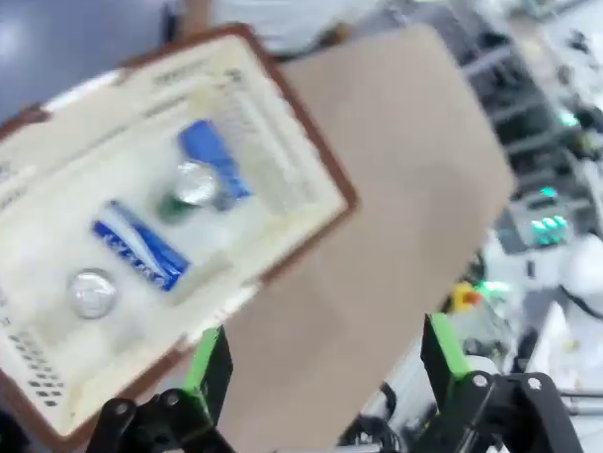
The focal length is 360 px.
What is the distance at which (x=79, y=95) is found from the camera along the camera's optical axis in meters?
0.263

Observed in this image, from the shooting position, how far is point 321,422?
1.761 ft

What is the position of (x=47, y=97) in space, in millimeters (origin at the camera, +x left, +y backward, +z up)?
(999, -1098, 514)

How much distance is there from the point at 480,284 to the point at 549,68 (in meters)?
2.135

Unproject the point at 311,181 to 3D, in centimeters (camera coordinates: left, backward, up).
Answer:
(-1.2, -40.8, 5.2)

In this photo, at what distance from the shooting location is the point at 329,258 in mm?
604

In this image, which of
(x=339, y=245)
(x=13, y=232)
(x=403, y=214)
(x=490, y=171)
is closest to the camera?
(x=13, y=232)

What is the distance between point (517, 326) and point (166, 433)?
1.360m

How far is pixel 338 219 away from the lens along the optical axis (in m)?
0.368

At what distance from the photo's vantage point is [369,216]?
666 mm

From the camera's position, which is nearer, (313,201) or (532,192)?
(313,201)

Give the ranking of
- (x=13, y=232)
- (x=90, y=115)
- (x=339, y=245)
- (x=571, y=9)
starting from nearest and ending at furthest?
(x=90, y=115)
(x=13, y=232)
(x=339, y=245)
(x=571, y=9)

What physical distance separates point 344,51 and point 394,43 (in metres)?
0.197

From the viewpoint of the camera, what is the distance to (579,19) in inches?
96.29

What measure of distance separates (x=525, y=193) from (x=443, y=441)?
3.178m

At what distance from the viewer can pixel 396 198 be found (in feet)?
2.334

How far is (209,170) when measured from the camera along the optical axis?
0.380 metres

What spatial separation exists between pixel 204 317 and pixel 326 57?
59.1 centimetres

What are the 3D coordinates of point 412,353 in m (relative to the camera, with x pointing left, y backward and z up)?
(-0.283, -0.843, -0.322)

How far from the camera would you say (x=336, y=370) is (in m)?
0.572

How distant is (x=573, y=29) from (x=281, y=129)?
4.134 meters

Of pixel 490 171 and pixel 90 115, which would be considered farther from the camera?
pixel 490 171

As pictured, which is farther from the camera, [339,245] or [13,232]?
[339,245]
